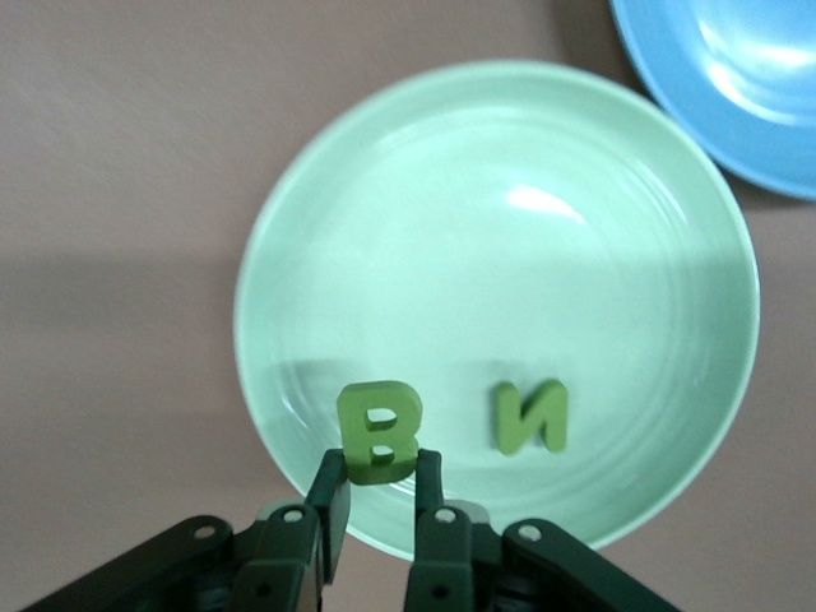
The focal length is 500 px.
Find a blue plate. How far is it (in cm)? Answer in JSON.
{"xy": [727, 64], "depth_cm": 18.5}
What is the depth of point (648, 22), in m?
0.170
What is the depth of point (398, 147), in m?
0.186
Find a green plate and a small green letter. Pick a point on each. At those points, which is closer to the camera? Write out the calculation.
Green plate: pixel (511, 222), depth ≈ 19.9 cm
Small green letter: pixel (380, 413), depth ≈ 15.4 cm
Compare the depths: 15.4 < 19.9
Closer: small green letter
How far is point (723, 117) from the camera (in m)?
0.183
